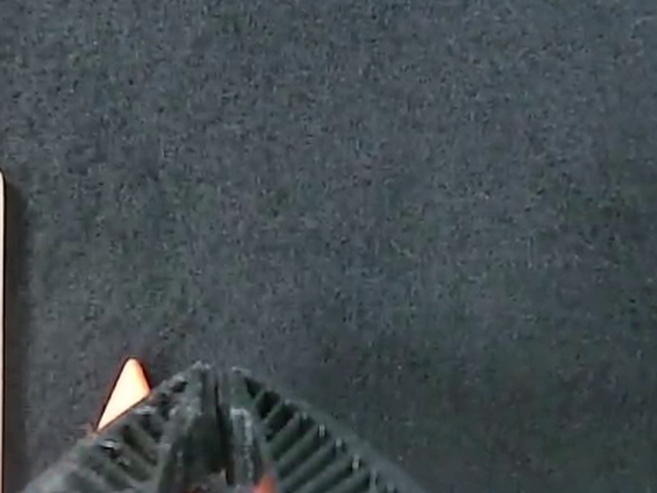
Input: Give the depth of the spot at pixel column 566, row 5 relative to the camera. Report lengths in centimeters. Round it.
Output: about 18cm
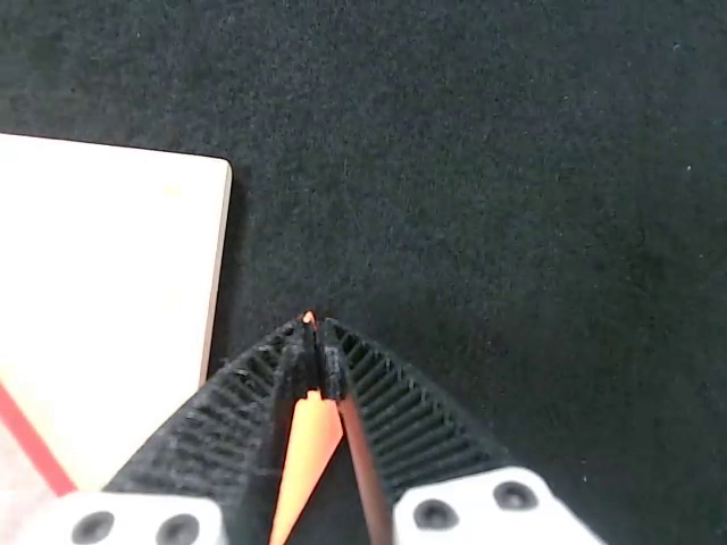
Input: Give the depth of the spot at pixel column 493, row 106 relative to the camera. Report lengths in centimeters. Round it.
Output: about 17cm
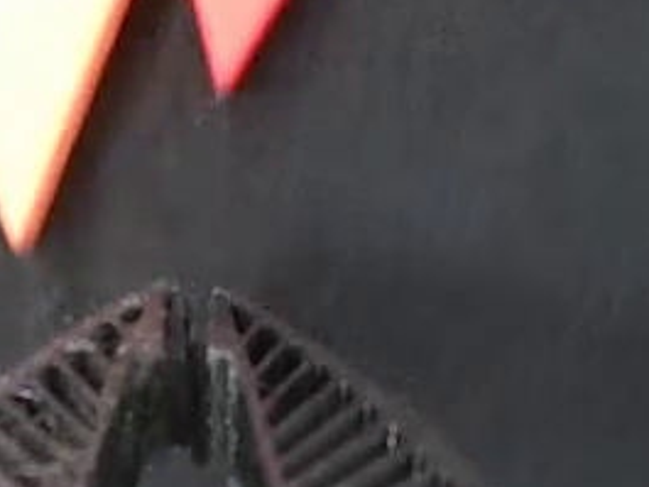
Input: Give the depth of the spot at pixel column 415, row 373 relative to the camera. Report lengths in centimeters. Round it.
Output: about 14cm
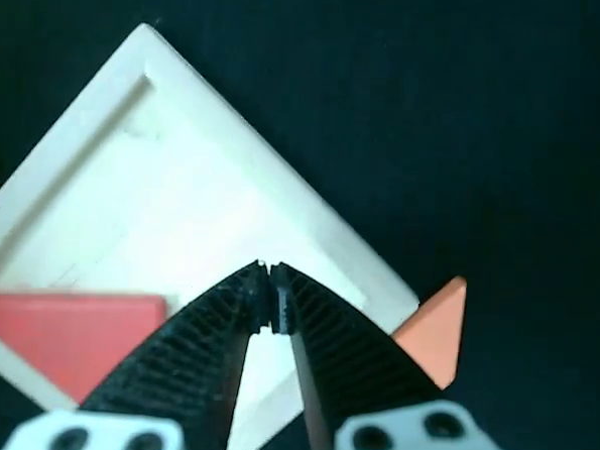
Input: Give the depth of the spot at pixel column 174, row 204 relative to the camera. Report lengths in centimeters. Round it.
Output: about 15cm
